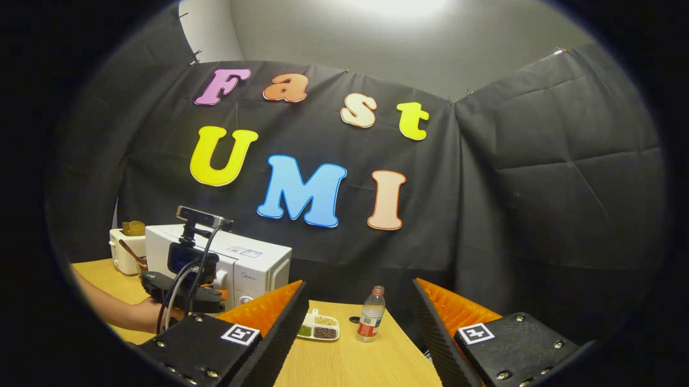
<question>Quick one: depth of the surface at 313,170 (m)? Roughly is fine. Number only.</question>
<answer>0.87</answer>
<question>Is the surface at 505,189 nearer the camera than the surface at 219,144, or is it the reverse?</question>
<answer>surface at 505,189</answer>
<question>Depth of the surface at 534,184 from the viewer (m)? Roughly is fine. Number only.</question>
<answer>0.49</answer>
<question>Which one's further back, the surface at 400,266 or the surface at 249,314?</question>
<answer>surface at 400,266</answer>
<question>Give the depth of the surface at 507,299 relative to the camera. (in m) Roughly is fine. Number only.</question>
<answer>0.48</answer>
